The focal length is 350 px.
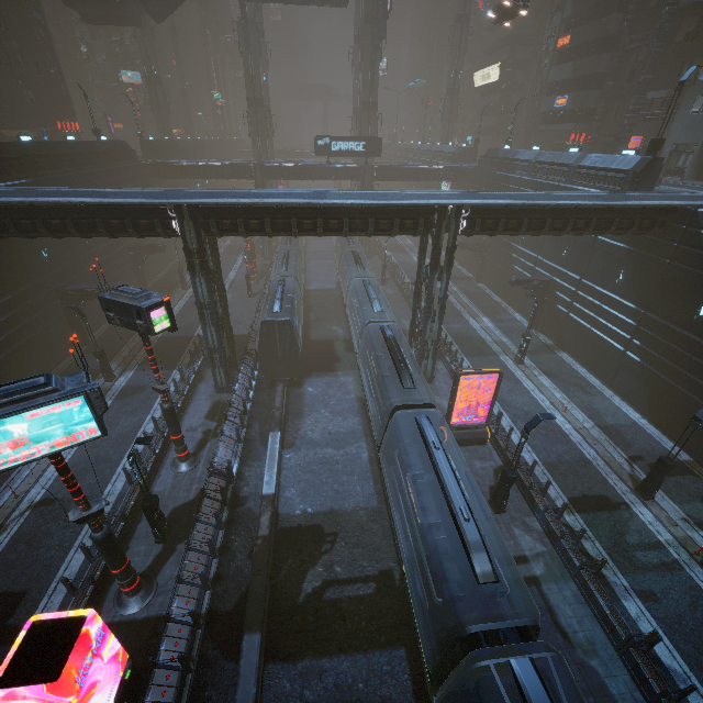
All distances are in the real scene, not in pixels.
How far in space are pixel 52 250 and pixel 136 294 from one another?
775 inches

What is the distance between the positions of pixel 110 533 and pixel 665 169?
48.9m

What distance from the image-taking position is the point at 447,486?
37.1 ft

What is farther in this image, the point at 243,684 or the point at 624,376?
the point at 624,376

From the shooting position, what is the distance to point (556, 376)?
26016mm

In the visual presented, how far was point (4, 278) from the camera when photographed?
21891mm

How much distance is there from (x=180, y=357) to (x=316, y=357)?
34.7ft

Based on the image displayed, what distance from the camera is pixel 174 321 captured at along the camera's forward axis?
1426 centimetres

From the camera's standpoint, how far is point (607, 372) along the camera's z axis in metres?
25.0

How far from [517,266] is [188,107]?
7165cm

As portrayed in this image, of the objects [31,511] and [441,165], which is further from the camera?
[441,165]

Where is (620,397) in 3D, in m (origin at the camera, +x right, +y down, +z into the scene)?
(18.35, 3.11, 24.02)

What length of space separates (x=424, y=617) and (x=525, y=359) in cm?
2160

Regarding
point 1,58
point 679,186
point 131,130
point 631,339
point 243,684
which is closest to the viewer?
point 243,684

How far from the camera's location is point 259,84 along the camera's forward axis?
46.5m

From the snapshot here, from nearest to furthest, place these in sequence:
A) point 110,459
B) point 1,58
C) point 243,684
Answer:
1. point 243,684
2. point 110,459
3. point 1,58

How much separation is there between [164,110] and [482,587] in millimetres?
71534

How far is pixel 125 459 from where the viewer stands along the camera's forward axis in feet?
61.0

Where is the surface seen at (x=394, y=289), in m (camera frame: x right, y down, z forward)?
(4.99, -7.14, 40.44)

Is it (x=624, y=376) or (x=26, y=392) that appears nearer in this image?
(x=26, y=392)

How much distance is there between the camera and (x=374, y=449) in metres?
21.0

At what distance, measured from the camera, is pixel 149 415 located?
21516mm

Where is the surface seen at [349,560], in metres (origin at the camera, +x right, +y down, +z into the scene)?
(-0.07, 9.18, 15.41)
